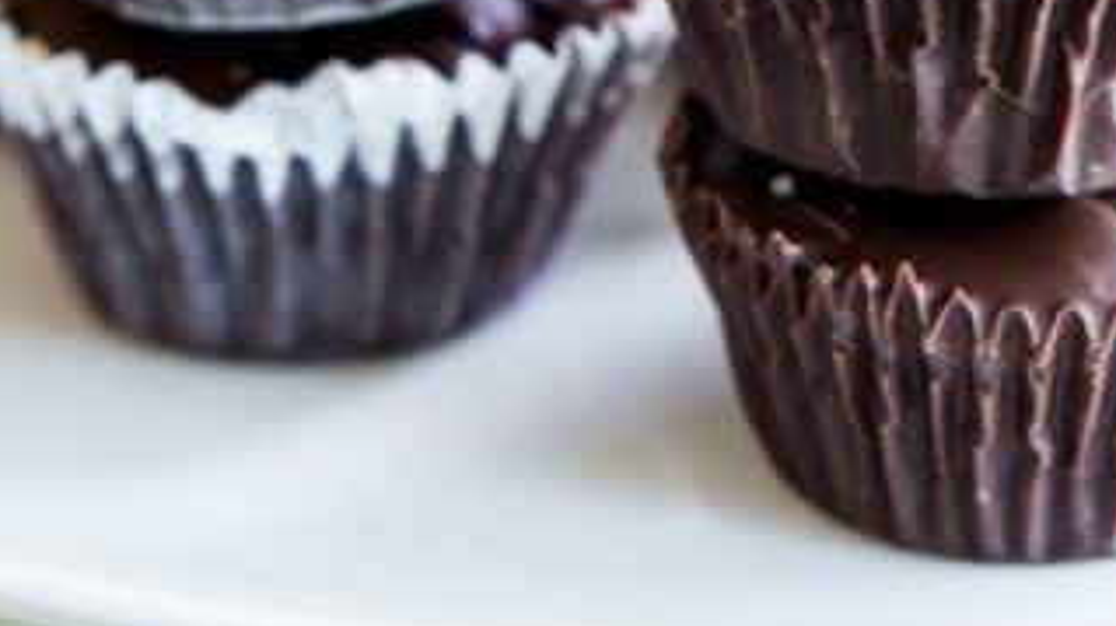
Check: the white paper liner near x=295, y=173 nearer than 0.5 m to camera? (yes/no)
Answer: yes
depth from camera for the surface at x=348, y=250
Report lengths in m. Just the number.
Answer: 0.290
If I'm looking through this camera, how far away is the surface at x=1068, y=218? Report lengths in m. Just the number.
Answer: 0.262
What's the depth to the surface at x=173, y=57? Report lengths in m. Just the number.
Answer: 0.288
